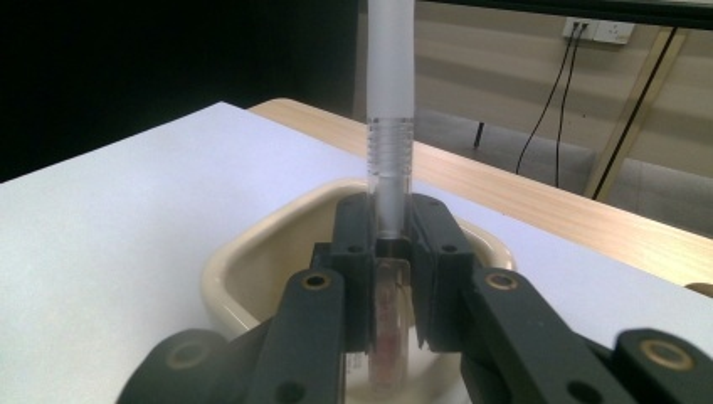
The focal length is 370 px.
How far back from the lens is the pen @ <390, 127>?
a: 90 millimetres
b: 143 millimetres
Answer: a
How much distance lies between pixel <649, 276> and pixel <121, 344>, point to point?
a: 572 millimetres
b: 965 millimetres
c: 201 millimetres
d: 339 millimetres
Answer: d
Distance from the pen @ <390, 127> to pixel <656, 315>?
a: 447 millimetres
b: 848 millimetres
c: 236 millimetres
Answer: c
